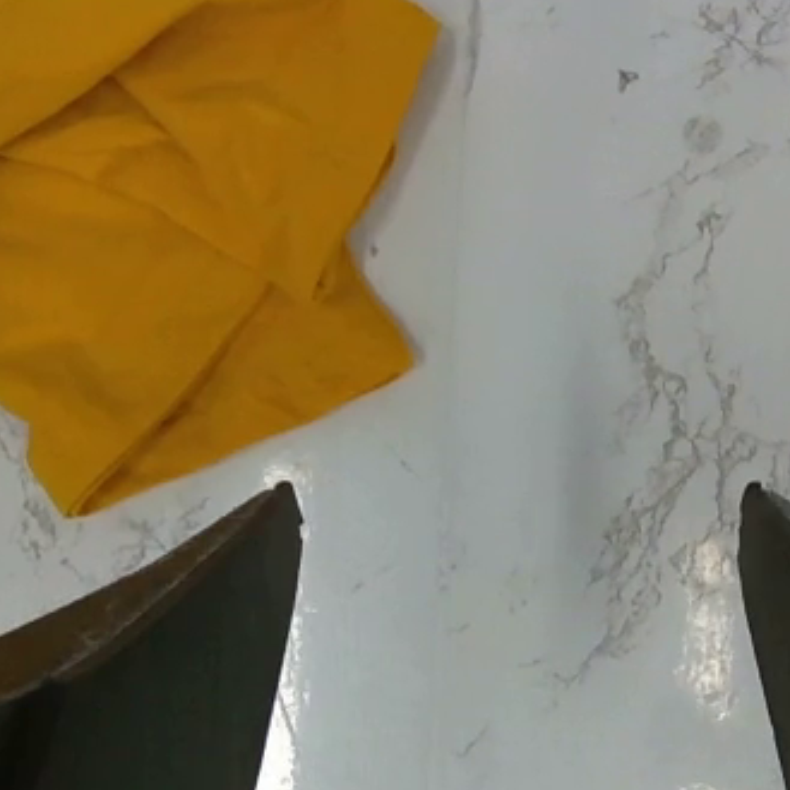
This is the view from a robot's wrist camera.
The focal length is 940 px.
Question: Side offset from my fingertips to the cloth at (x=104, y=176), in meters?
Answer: left by 0.136

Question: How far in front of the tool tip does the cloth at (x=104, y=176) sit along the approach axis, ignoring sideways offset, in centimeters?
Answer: 17.0

